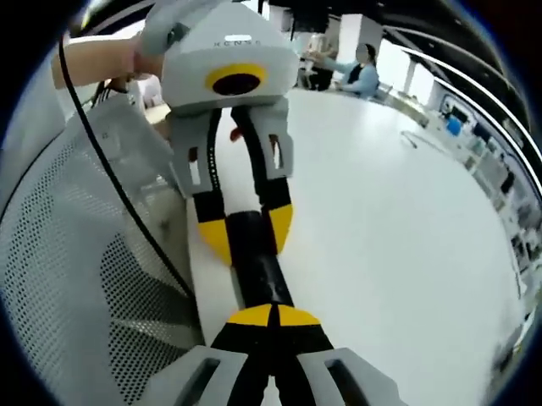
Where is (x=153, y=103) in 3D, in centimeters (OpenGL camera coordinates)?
(-256.5, 248.4, -266.9)

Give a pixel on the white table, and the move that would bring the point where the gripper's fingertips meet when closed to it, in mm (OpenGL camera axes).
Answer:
(398,236), offset (149, 31, -58)

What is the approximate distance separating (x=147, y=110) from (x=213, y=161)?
397.8cm

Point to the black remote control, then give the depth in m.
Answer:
[257, 270], 0.133 m

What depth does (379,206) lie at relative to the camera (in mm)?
214

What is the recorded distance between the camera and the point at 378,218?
0.658 ft

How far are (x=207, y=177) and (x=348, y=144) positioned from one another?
306mm

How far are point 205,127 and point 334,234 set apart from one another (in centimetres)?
15.6

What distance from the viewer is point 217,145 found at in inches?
10.60

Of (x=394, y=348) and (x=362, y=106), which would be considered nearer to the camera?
(x=394, y=348)

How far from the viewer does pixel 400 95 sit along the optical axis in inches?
62.00

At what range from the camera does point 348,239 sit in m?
0.178

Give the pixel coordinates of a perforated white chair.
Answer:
(75, 279)

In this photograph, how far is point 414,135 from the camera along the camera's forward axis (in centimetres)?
48.9

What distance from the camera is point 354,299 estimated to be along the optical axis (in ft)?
0.458

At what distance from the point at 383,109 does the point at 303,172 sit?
0.847m

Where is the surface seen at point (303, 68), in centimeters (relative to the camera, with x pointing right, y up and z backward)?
(37.4, 175.1, -154.2)

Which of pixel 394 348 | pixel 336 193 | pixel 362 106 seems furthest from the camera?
pixel 362 106

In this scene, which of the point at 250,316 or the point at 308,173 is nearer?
the point at 250,316

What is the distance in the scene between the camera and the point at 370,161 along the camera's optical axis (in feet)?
0.935
